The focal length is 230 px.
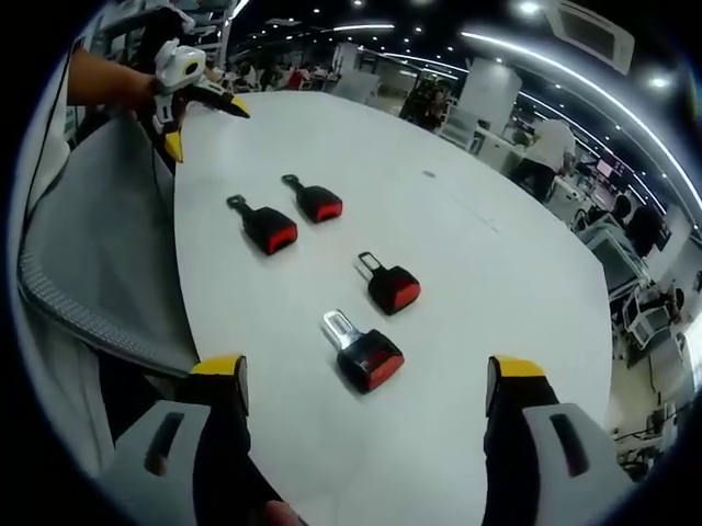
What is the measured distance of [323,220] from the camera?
1.225 feet

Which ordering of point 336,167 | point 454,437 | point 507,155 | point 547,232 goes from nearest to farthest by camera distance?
1. point 454,437
2. point 336,167
3. point 547,232
4. point 507,155

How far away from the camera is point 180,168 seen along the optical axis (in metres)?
0.40

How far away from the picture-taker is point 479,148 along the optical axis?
2.72m

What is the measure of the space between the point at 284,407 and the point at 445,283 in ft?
0.92

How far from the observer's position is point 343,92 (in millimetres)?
1492

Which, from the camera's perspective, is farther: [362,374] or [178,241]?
[178,241]

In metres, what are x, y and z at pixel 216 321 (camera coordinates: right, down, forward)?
(-0.153, 0.065, 0.215)

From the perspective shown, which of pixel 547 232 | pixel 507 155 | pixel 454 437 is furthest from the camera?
pixel 507 155

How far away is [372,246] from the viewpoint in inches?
14.29

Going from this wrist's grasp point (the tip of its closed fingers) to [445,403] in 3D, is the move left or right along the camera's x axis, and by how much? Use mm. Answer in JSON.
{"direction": "right", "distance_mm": 93}

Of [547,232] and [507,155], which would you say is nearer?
[547,232]

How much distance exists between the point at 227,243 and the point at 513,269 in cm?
55.1

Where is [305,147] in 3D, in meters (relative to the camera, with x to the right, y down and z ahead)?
(-0.144, -0.321, 0.582)

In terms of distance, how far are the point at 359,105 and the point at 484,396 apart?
1.66 meters

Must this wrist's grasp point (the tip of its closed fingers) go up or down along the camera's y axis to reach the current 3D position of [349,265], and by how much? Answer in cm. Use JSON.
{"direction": "up", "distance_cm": 5.7}

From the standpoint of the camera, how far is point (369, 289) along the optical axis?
0.938ft

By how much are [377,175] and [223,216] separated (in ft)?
1.25

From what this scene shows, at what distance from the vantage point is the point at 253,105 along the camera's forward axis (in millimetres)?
967

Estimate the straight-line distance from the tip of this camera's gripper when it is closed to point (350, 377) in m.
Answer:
0.09

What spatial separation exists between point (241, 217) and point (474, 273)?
40.9 cm

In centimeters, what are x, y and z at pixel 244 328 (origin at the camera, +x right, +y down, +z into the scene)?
(-12.0, 7.0, 22.0)

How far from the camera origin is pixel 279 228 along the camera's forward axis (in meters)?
0.29

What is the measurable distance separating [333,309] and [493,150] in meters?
3.53

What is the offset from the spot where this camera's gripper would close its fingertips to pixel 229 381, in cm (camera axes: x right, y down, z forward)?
(-5.8, -1.1, -4.8)

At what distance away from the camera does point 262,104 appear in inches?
39.59

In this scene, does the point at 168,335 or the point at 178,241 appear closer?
the point at 168,335
